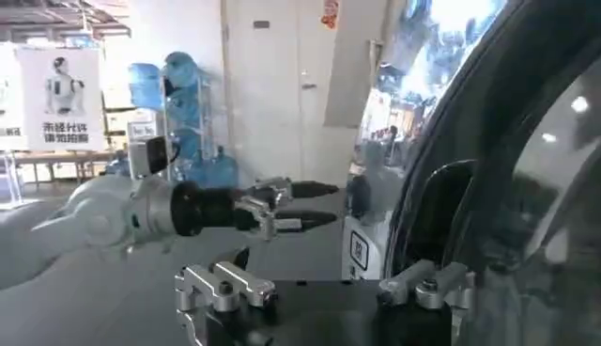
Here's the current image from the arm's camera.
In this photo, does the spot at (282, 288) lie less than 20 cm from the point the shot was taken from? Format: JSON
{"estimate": true}
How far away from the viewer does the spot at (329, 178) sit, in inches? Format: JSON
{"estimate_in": 112.2}
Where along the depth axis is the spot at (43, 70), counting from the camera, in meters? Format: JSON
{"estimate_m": 1.908}
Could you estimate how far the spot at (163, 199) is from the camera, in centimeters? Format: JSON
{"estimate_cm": 40.1}
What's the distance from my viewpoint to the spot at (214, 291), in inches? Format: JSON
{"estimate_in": 5.2}
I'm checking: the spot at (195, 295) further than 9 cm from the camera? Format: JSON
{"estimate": true}
